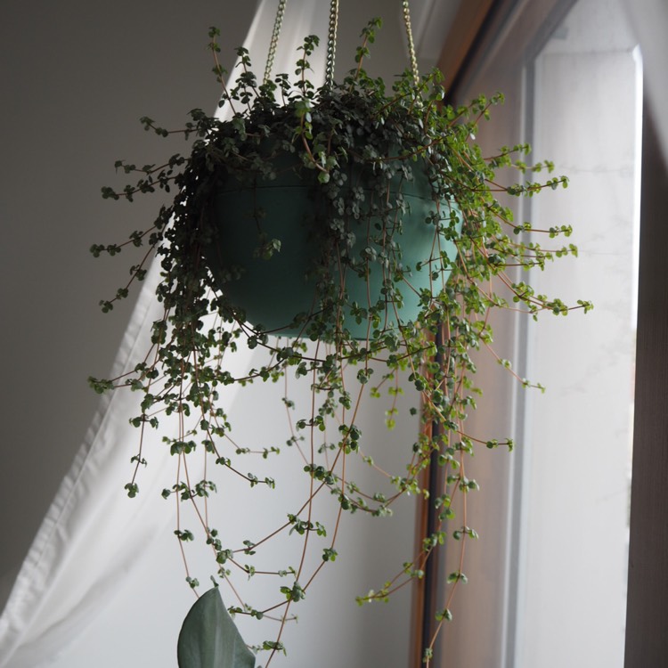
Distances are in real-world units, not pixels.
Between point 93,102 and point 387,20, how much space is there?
34.2 inches

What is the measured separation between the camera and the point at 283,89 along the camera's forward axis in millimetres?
909

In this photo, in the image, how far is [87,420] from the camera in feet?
6.41

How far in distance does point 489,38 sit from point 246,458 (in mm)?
1137

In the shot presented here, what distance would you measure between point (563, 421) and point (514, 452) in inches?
7.9

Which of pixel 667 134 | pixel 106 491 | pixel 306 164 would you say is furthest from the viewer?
pixel 106 491

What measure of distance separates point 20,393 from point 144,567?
575 mm

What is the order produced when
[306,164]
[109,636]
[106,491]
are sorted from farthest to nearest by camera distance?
[109,636] > [106,491] > [306,164]

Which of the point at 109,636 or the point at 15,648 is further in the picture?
the point at 109,636

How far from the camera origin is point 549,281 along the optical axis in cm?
115

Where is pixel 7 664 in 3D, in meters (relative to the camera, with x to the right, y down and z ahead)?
(-0.69, 0.70, 1.56)

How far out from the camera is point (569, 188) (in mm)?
1104

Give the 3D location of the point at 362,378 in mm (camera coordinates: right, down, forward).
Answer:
(29, 44, 739)

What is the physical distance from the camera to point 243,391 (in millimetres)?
1921

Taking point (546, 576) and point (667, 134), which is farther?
point (546, 576)

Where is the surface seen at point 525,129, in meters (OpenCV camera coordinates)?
(0.34, -0.36, 1.32)

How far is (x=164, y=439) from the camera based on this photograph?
37.4 inches

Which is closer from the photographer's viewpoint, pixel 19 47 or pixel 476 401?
pixel 476 401

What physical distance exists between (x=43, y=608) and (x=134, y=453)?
384mm

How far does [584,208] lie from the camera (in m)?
1.06

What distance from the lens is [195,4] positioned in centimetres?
209

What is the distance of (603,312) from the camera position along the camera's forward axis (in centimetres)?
99

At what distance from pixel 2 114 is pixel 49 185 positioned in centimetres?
24
